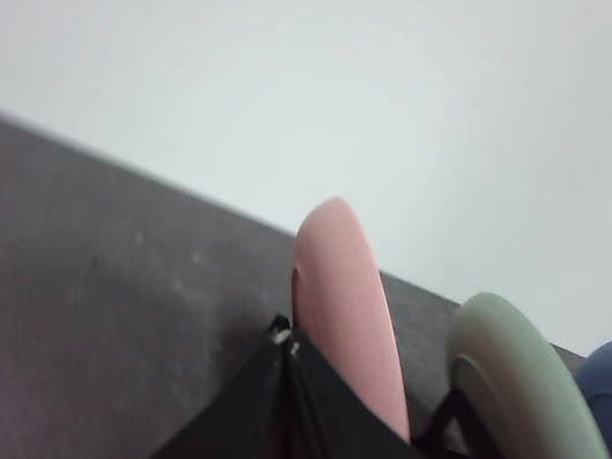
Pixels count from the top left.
Which way must the camera pan, left or right, for the green plate at (528,396) to leave the frame without ever passing the middle?
left
If the camera turned away from the green plate at (528,396) by mistake, from which edge of the view would the green plate at (528,396) leave, right or left?
right
